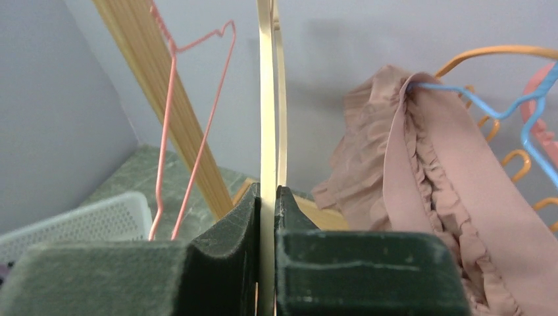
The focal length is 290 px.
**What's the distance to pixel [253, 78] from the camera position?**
22.0 inches.

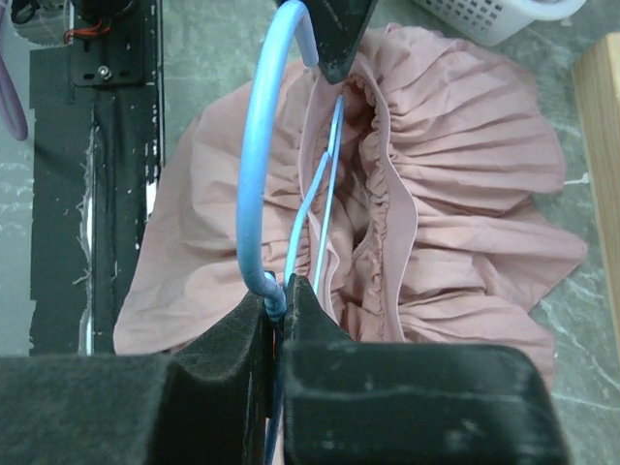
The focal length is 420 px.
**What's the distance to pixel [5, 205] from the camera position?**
15.2 inches.

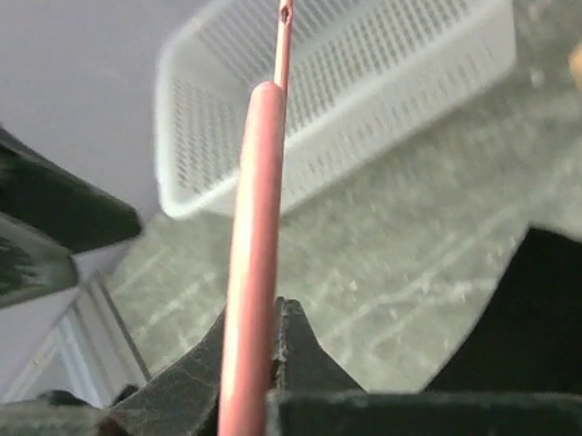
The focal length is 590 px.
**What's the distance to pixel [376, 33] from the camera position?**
24.0 inches.

